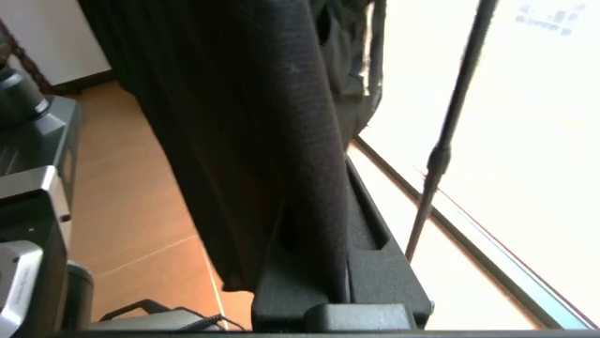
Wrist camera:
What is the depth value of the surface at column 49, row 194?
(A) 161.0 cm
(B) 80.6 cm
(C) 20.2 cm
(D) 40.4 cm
(D) 40.4 cm

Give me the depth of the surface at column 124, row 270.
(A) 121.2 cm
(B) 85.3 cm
(A) 121.2 cm

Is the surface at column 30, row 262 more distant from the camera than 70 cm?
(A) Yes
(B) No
(B) No

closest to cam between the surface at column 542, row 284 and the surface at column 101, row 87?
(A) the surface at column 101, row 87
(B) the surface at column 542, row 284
(B) the surface at column 542, row 284

